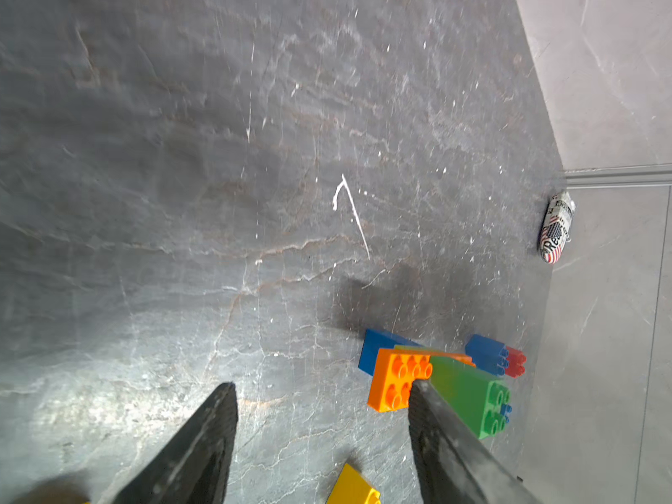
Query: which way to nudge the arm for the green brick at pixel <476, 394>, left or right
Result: Right, no doubt.
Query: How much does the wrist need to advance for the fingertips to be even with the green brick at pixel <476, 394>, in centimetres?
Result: Roughly 5.2 cm.
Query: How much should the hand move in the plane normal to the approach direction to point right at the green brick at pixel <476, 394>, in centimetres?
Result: Shift 9.5 cm right and 6.9 cm down.
